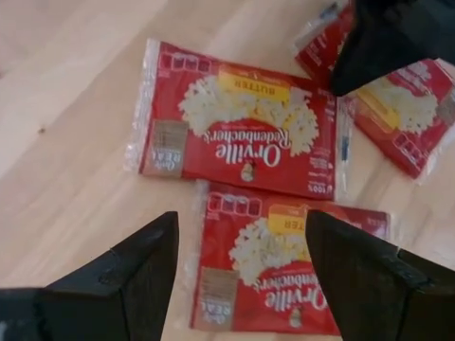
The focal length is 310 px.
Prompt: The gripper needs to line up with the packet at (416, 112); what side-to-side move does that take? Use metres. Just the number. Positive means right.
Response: +0.181

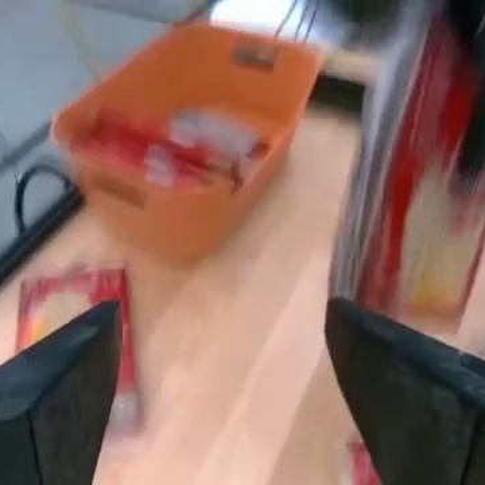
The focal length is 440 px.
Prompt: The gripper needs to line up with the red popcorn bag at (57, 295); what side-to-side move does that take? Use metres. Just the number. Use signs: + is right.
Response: -0.135

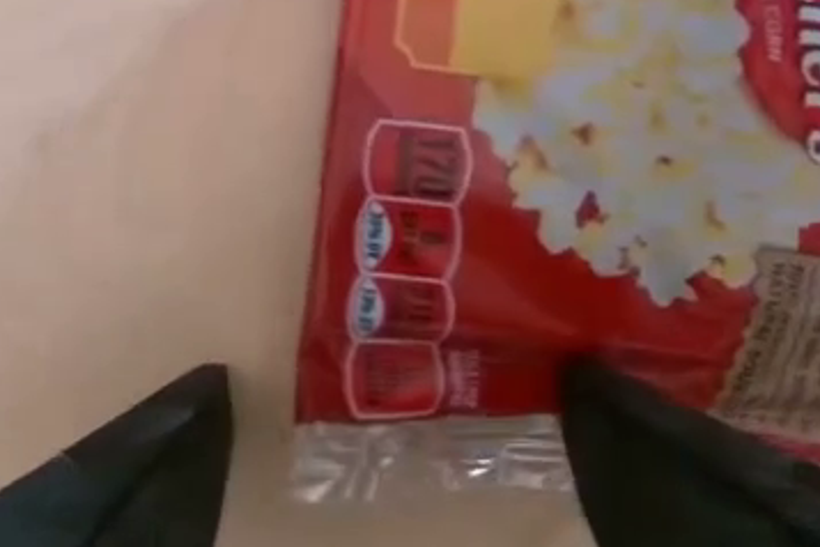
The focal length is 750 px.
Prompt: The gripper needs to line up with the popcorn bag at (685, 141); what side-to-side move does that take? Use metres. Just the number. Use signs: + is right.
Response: +0.034

